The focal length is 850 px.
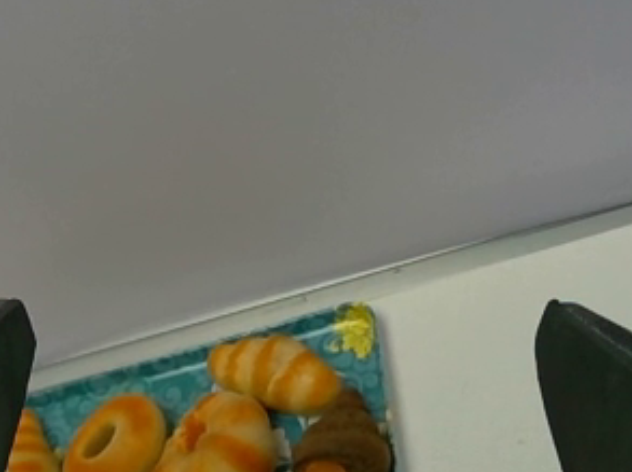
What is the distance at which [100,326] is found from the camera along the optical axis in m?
0.810

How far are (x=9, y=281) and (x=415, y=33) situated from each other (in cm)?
42.4

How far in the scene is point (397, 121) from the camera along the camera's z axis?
0.660 metres

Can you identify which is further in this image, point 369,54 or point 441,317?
point 441,317

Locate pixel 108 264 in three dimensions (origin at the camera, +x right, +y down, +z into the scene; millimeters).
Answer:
(-185, 25, 752)

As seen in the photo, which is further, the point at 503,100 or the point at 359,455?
the point at 503,100

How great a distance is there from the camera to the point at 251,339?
728mm

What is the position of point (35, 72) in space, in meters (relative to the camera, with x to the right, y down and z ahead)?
(-0.206, -0.120, 0.610)

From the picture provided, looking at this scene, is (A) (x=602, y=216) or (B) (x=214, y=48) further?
(A) (x=602, y=216)

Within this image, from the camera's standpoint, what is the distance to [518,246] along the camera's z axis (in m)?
0.731

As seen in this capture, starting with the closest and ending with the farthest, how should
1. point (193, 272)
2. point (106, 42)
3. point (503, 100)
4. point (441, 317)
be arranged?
point (106, 42), point (503, 100), point (441, 317), point (193, 272)

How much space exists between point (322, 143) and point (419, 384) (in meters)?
0.204

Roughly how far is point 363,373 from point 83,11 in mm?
352

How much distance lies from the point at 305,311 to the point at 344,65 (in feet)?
0.801

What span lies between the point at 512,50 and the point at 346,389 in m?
0.286

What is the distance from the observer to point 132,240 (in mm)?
734

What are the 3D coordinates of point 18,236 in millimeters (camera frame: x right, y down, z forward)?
(-257, 0, 723)

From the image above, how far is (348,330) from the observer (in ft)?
2.387

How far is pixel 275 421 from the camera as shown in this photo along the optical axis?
69.2cm

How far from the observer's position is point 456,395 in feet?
2.154

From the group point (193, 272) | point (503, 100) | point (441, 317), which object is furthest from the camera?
point (193, 272)

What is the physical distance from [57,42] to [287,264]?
284 millimetres

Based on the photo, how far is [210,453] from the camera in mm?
642
